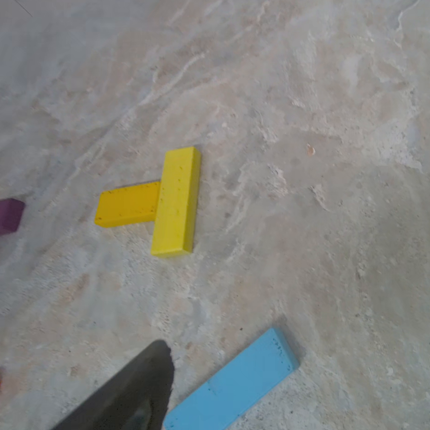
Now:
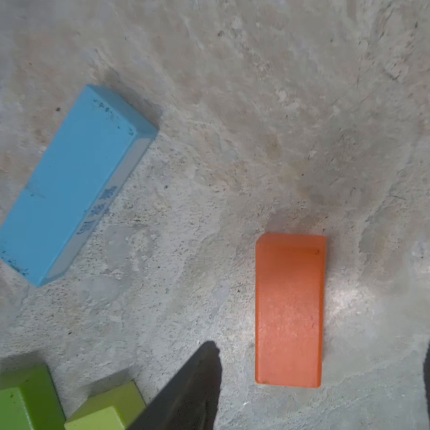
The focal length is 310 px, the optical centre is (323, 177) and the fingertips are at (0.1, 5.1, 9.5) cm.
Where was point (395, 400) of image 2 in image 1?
out of view
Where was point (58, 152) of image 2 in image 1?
[235, 368]
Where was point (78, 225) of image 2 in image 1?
[228, 424]
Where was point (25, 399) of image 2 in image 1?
out of view
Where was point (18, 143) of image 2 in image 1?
[207, 342]
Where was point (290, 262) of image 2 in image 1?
out of view
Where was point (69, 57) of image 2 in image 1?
[261, 299]
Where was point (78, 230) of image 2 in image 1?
[225, 427]
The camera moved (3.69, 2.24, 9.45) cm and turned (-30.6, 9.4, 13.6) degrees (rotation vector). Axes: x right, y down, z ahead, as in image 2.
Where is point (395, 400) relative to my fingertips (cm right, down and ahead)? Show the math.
Match in image 1: out of view, so can't triangulate
Depth by eye ≈ 15.2 cm
Right of the camera ≈ 3.6 cm
Down from the camera ≈ 10.2 cm
From the fingertips = (right, down, depth) - fingertips = (3.6, 10.2, 15.2) - (0.1, 5.1, 9.5) = (3.5, 5.1, 5.7) cm
Would the fingertips close on that exact spot? no
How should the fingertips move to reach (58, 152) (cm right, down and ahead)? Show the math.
Match in image 1: (235, 368)
Lens distortion: small
With the camera's turn undone = (235, 368) rotated by (30.6, -9.4, -13.6) degrees = (221, 206)
Shift in x = 221 - 58 = 163 px
Pixels from centre = 221 - 323 = -102 px
Depth = (focal length * move right - pixels from centre * move ahead) / shift = (310 * 3.69 - (-102) * 9.45) / 163 = (1143.9 - (-963.9)) / 163 = 2107.8 / 163 = 12.9 cm
Right of the camera = (x - centre x) * depth / focal length = (58 - 323) * 12.9 / 310 = -11.0 cm
Down from the camera = (y - centre y) * depth / focal length = (152 - 177) * 12.9 / 310 = -1.0 cm
From the fingertips = (right, down, depth) - fingertips = (-11.0, -1.0, 12.9) - (0.1, 5.1, 9.5) = (-11.1, -6.1, 3.4) cm
Would the fingertips close on that exact spot? no
